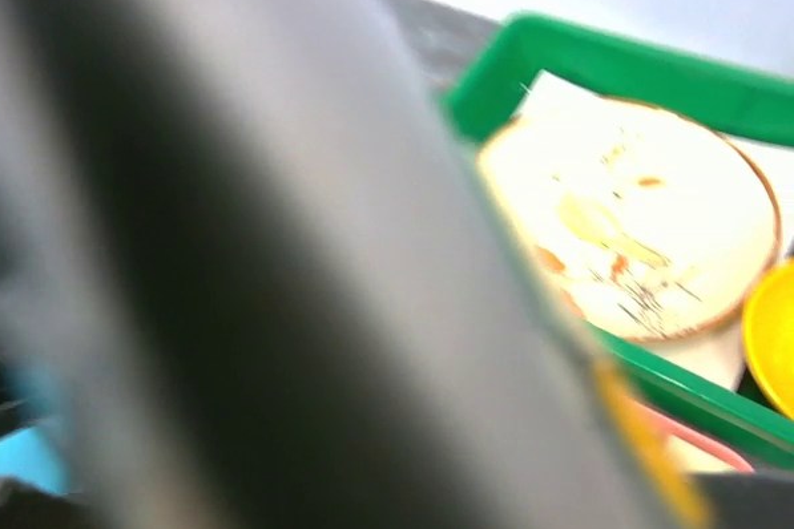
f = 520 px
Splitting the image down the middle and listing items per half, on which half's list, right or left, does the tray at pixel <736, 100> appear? Right.
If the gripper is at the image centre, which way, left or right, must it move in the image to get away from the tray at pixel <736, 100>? Left.
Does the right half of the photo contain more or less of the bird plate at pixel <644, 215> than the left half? More.
